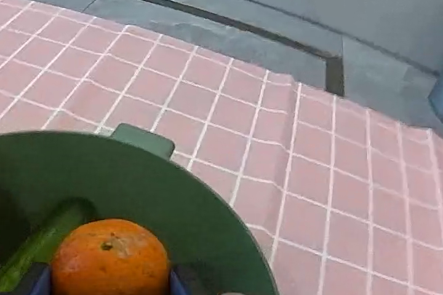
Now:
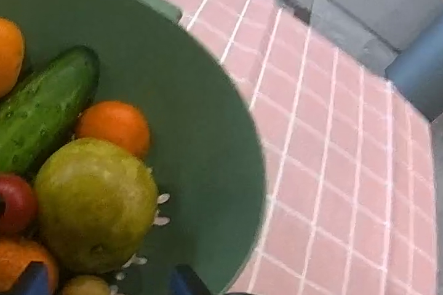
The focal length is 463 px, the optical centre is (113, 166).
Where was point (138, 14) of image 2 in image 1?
[127, 156]
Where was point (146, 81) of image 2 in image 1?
[151, 225]
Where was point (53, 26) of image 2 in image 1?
[42, 184]
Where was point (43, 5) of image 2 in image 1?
[26, 165]
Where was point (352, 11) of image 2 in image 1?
[382, 45]
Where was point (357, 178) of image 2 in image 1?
[409, 255]
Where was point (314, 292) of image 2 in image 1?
out of view
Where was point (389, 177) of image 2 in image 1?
out of view
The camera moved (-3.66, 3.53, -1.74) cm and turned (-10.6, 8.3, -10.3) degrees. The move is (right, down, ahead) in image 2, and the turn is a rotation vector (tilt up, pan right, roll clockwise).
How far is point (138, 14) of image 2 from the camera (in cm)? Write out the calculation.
Same point in image 1: (127, 156)
Lens distortion: too large to triangulate
Depth ≈ 25.0 cm
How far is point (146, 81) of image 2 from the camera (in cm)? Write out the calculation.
Same point in image 1: (151, 225)
Lens distortion: small
Corrected for the turn = (151, 225) rotated by (10.6, -8.3, 10.3) degrees = (81, 139)
Disparity in x = 81 − 146 = -65 px
Pixels from centre = 81 − 113 = -32 px
Depth = (focal length × move right − pixels from centre × move ahead) / disparity = (463 × (-3.66) − (-32) × (-1.74)) / (-65) = (-1694.58 − 55.68) / (-65) = -1750.26 / (-65) = 26.9 cm
